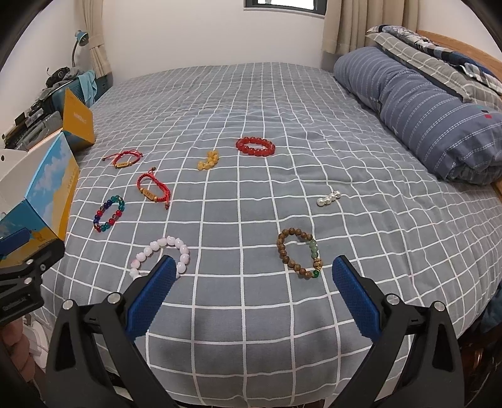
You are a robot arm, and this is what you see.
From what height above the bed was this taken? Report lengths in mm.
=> 199 mm
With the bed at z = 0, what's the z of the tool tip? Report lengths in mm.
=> 80 mm
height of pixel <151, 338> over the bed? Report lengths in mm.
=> 0 mm
